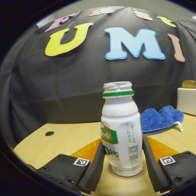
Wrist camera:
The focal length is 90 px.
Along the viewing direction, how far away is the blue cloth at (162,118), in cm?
approximately 27.2 cm
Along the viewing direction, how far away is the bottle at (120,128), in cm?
approximately 8.3 cm
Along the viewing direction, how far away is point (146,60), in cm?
approximately 36.2 cm
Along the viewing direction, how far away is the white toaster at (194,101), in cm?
approximately 21.9 cm
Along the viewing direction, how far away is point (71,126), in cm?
approximately 43.6 cm
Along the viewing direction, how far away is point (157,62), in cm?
approximately 35.5 cm
